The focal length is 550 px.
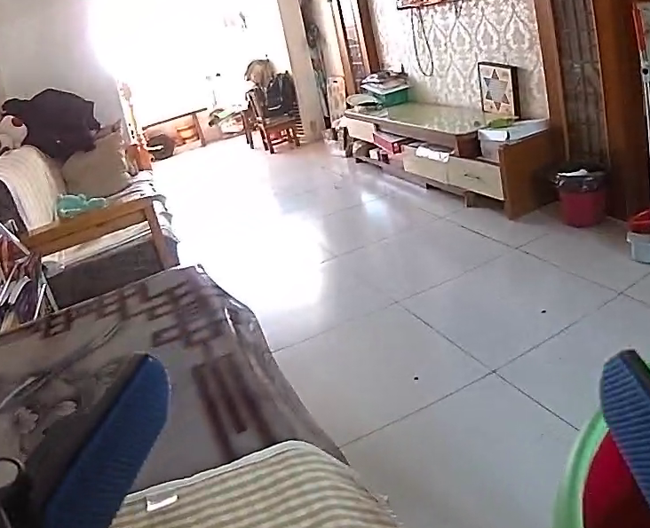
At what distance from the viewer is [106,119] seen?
11.149 ft

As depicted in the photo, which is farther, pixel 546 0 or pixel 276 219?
pixel 276 219

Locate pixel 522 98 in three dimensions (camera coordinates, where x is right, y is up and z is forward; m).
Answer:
(1.009, 0.846, 2.583)

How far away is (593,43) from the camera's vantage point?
195.8 cm

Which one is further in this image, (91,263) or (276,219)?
(276,219)

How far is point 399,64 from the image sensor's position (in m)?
3.602

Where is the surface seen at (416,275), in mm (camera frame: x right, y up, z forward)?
(367, -48, 2197)

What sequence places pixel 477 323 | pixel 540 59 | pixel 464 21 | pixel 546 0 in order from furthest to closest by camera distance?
pixel 464 21 → pixel 540 59 → pixel 546 0 → pixel 477 323

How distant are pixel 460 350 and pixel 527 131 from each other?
124.5 cm

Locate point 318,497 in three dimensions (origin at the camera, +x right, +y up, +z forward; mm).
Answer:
(-7, -152, 332)

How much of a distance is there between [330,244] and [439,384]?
1286mm

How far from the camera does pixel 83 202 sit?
8.594 ft

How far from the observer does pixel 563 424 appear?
4.098 ft

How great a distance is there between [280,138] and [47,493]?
16.601 ft

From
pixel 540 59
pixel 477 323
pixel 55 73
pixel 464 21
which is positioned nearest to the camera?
pixel 477 323

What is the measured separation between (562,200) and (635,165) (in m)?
0.363

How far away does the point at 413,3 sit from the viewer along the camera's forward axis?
3086 millimetres

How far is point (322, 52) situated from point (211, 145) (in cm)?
143.3

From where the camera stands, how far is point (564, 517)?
0.219 m

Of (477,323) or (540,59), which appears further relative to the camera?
(540,59)

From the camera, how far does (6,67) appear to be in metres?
2.931

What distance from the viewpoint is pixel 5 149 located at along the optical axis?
272.4 cm

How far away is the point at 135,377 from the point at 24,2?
12.092 ft
